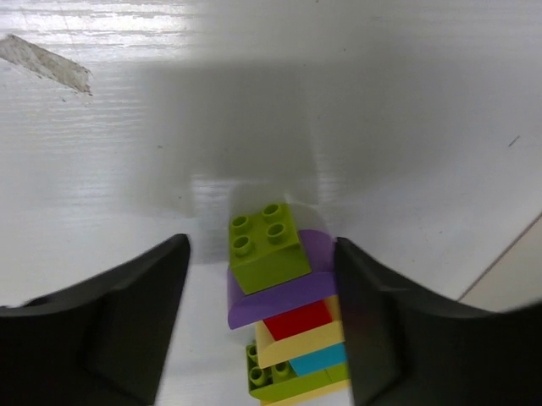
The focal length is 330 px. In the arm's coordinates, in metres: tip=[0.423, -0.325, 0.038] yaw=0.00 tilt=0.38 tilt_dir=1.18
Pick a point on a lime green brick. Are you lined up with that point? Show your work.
Lime green brick: pixel (264, 244)
Where the gripper would land: (257, 243)
Gap right in the image: about 0.002 m
Gap up in the image: about 0.007 m
Image right, in the arm's axes = (cos(yaw), sin(yaw)) = (cos(0.00), sin(0.00)) = (1.000, 0.000)
Image up, in the arm's axes = (-sin(yaw), cos(yaw)) = (0.000, 1.000)
Move = gap right * image right + gap up * image up = 0.002 * (1.000, 0.000) + 0.007 * (0.000, 1.000) = (0.002, 0.007) m
Target = tip + move = (0.423, -0.325) + (0.002, 0.007) = (0.425, -0.318) m
Distance to move = sqrt(0.002^2 + 0.007^2) = 0.007 m
Lined up (within 0.02 m)? 0.007 < 0.02, so yes
